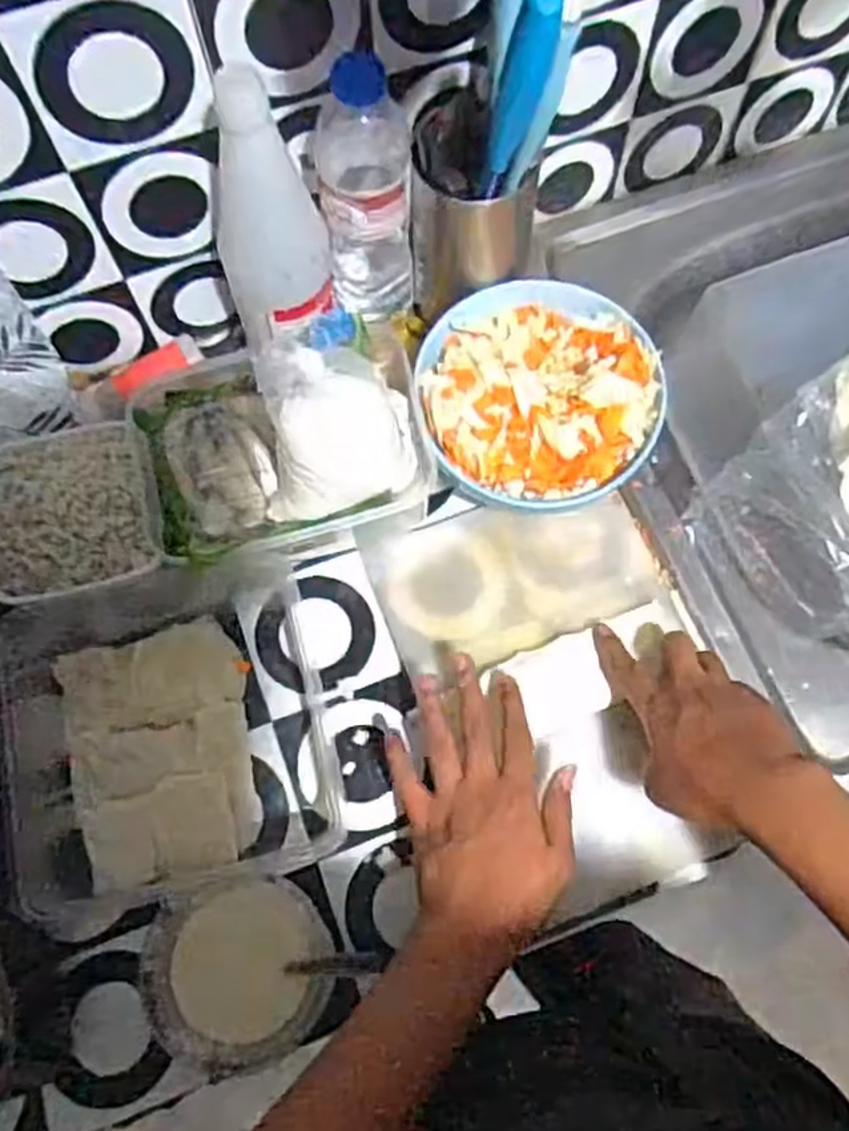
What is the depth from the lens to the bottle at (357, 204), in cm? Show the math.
Opposite edges: (360, 52), (367, 322)
Real size parallel to the image plane ≈ 18.5 cm
Size in pixels = √((367 − 360)² + (322 − 52)²) = 270 px
Focal length ≈ 860 px
Distance from the camera = focal length × real size ÷ size in pixels = 860 × 18.5 ÷ 270 = 58.9 cm
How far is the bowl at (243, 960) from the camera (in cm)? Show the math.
Opposite edges: (237, 879), (237, 1073)
Real size parallel to the image plane ≈ 12.0 cm
Size in pixels = 1073 − 879 = 194 px
Distance from the camera = focal length × real size ÷ size in pixels = 860 × 12.0 ÷ 194 = 53.2 cm
